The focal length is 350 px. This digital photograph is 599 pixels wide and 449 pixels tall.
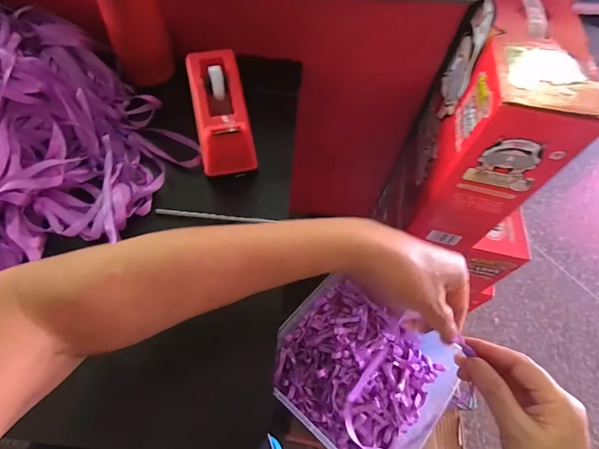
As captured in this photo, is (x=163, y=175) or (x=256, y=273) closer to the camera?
(x=256, y=273)

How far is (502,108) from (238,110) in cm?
27.1

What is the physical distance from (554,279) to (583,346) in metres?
0.23

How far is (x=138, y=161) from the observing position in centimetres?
40.4

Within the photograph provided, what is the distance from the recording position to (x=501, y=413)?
276mm

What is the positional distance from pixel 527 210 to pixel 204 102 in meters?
1.50

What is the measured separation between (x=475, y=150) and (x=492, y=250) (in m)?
0.30

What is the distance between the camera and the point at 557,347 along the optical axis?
112.2 centimetres

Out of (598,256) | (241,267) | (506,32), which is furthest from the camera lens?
(598,256)

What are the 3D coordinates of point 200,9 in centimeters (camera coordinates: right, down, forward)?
(-15.5, -33.1, 52.8)

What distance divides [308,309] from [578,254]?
3.991 feet

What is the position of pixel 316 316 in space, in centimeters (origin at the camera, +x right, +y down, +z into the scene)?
(3.2, 18.8, 71.6)

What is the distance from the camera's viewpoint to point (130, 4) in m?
0.40

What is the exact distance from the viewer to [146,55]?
1.485 ft

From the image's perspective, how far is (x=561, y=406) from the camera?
0.868 ft

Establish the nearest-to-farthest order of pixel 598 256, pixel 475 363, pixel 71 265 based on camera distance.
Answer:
pixel 71 265, pixel 475 363, pixel 598 256

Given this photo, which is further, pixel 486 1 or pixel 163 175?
pixel 486 1

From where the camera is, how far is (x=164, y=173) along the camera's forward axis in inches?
15.56

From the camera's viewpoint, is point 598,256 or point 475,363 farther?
point 598,256

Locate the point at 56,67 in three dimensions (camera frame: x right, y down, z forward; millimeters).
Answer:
(-307, -197, 419)

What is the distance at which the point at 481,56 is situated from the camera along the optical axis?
1.408ft

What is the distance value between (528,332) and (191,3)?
1.30 m

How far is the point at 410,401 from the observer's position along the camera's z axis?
673 mm
